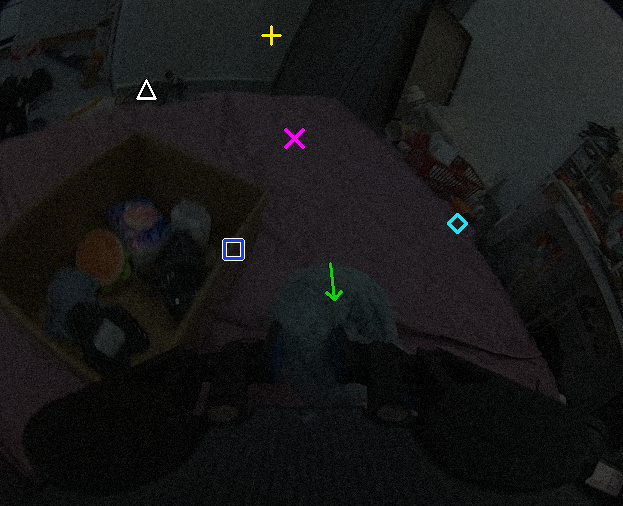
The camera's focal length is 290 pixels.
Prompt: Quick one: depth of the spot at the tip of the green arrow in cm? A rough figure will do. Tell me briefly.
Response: Around 14 centimetres.

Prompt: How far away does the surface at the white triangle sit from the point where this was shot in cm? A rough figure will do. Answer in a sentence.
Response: It's 96 centimetres away.

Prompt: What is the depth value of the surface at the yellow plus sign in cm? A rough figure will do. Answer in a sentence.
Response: I'd say 119 centimetres.

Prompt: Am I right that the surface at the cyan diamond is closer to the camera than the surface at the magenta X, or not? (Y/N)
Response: N

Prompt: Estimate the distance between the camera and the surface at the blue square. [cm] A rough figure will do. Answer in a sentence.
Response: That's 20 centimetres.

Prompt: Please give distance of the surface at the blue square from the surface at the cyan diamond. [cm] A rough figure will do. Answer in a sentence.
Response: I'd say 52 centimetres.

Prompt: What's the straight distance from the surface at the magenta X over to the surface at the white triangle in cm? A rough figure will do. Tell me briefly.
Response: Close to 99 centimetres.

